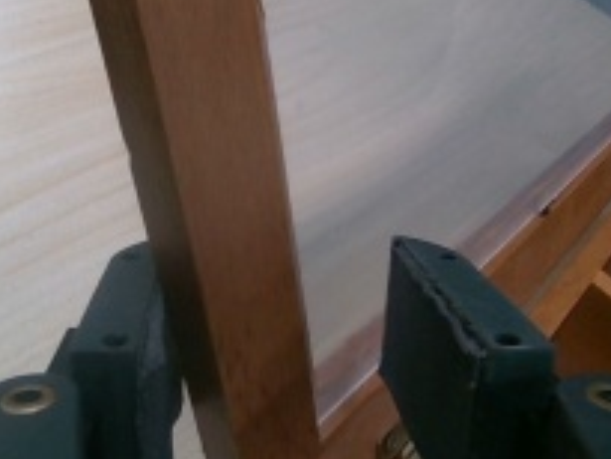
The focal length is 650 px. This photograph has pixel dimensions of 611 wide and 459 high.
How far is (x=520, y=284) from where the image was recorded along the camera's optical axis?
175mm

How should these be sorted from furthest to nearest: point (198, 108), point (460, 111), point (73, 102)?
point (73, 102) > point (460, 111) > point (198, 108)

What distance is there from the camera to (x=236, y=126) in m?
0.076

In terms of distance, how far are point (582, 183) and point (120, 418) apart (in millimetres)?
174

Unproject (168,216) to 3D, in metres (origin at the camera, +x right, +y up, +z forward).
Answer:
(-0.016, 0.002, 0.074)

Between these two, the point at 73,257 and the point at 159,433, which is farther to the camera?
the point at 73,257

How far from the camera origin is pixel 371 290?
0.113 metres

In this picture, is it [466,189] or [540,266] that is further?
[540,266]

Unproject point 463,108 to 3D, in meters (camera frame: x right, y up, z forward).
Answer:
(0.034, 0.026, 0.149)

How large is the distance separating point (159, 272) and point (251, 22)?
32 mm

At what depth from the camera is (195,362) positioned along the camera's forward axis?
0.269 ft

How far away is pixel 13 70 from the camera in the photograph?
23.6cm

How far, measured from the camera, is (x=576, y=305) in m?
0.191

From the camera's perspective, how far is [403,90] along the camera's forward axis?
4.70 inches

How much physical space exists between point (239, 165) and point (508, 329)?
36 millimetres

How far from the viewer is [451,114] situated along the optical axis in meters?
0.142

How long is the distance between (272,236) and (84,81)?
0.629ft
